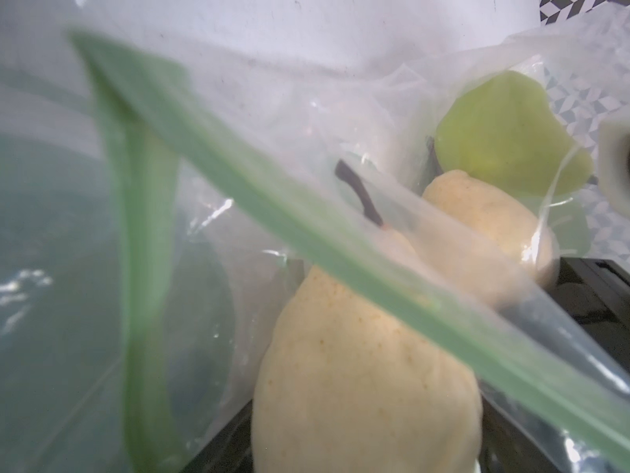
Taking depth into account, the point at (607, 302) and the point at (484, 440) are 83 millimetres apart.
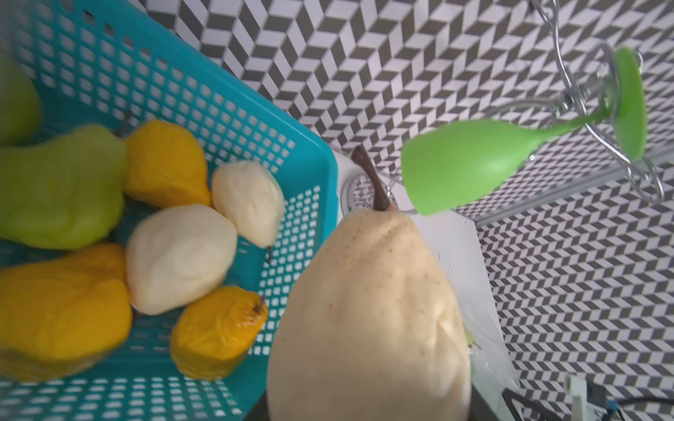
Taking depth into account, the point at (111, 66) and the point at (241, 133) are 106 millimetres apart.
